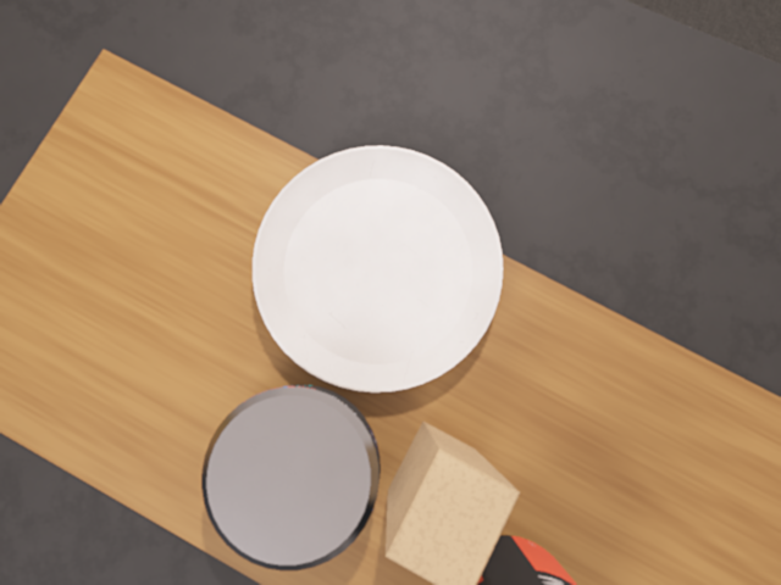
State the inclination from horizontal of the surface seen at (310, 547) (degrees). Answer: 0°
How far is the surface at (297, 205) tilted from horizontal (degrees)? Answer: 42°
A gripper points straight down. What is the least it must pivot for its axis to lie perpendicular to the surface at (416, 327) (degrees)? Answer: 0°
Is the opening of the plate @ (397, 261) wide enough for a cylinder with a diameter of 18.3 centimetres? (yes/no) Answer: no
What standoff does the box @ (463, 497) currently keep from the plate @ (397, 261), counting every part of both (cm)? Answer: 2.0 centimetres
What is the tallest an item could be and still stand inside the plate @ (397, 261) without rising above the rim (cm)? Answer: 1.3 centimetres
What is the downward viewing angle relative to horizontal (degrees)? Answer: 82°
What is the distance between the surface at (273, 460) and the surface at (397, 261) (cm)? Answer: 12.1 centimetres
